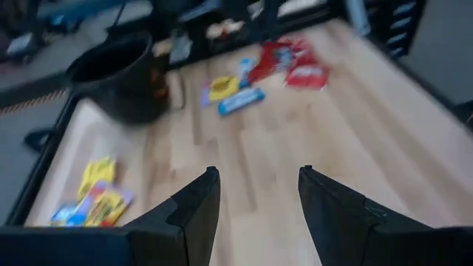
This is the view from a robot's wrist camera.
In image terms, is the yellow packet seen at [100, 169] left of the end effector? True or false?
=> True.
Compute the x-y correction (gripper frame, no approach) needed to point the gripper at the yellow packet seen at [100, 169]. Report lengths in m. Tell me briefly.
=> It's 0.266 m left and 0.155 m down.
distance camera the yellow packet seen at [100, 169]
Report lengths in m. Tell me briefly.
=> The yellow packet seen at [100, 169] sits about 0.440 m away.
